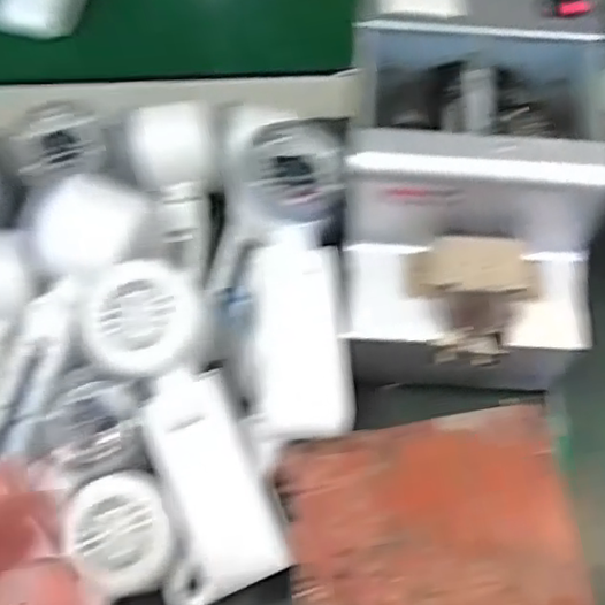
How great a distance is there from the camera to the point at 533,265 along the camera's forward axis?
0.39 m

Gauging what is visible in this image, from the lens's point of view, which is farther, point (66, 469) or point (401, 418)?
point (401, 418)

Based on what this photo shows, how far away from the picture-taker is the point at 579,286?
38.5cm

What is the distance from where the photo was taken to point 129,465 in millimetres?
405

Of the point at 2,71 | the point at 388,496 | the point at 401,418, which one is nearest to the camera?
the point at 388,496

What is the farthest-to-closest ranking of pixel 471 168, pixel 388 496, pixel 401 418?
pixel 401 418, pixel 388 496, pixel 471 168

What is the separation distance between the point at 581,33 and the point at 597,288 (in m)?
0.16

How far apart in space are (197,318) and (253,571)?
0.420 feet

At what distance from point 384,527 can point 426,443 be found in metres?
0.05

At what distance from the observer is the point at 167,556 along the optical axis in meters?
0.37

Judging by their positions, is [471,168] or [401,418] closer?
[471,168]

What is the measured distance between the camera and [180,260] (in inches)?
17.62

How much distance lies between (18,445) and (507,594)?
26.0cm

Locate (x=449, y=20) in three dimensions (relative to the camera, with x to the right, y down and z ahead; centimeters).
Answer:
(7.2, -13.7, 37.1)

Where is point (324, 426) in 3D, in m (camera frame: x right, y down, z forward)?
(0.011, 0.061, 0.374)

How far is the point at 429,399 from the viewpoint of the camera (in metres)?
0.46

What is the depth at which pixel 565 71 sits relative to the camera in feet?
1.31

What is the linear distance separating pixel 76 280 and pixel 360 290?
0.503 feet

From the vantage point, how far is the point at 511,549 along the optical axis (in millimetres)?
373

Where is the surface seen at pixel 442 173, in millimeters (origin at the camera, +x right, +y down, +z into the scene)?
(65, -60, 350)

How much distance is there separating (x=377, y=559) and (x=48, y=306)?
218 millimetres

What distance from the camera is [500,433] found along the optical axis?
0.39 metres
